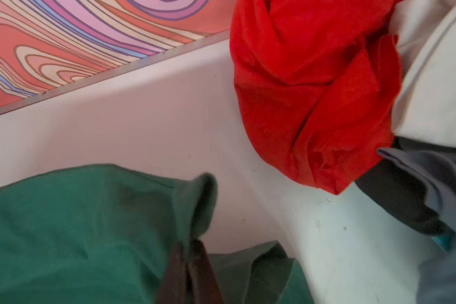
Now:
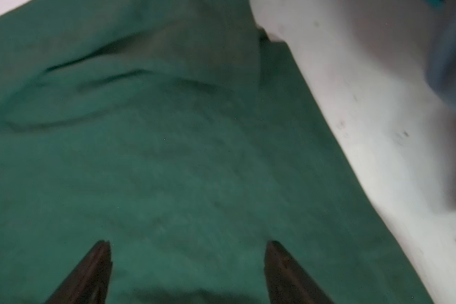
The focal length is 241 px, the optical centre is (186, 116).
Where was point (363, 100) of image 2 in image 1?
[384, 303]
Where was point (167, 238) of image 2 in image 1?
out of view
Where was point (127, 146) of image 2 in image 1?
hidden
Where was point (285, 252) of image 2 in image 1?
on the gripper
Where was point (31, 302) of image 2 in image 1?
out of view
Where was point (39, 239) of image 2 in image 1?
out of view
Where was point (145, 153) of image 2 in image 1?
hidden
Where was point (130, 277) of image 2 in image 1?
out of view
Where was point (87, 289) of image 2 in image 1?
on the gripper
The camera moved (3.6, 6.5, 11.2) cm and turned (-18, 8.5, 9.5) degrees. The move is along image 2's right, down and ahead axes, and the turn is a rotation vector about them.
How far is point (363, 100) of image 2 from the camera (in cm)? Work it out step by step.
In image 1: (384, 303)
Lens distortion: small, but non-square pixels can throw off triangulation
Depth by eye: about 17.9 cm
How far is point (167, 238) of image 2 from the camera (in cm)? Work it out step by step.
In image 1: out of view, so can't triangulate
Depth by eye: about 20.8 cm
